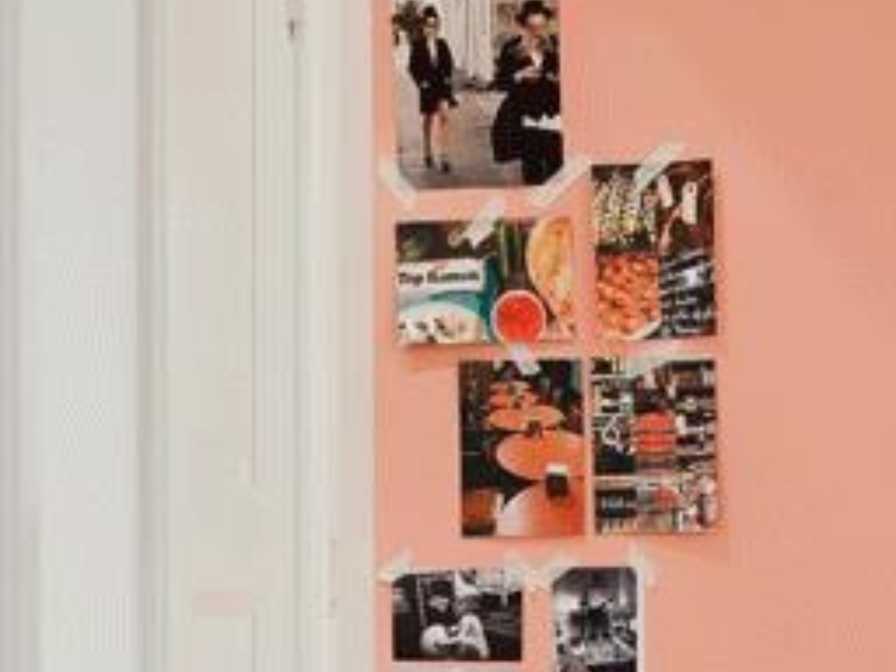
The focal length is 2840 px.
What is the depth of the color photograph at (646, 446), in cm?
414.8
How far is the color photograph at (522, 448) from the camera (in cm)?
416.0
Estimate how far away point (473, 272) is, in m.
4.172
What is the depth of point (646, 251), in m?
4.148
